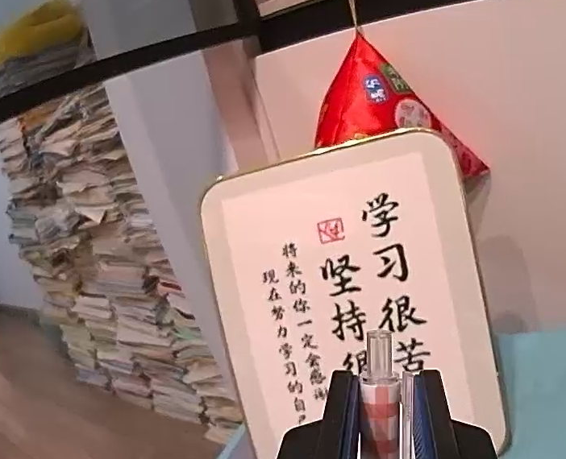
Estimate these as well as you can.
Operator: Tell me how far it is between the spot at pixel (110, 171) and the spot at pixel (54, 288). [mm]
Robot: 661 millimetres.
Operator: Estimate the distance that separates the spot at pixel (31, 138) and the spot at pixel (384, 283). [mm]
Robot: 1136 millimetres.
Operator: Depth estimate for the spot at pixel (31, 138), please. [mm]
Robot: 1159 millimetres.
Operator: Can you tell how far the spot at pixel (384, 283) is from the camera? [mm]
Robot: 331 millimetres.
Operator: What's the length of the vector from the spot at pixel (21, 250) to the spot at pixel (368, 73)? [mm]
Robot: 1367 millimetres.
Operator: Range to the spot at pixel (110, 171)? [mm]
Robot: 993 millimetres.
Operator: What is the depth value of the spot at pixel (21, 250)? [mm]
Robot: 1467 millimetres.
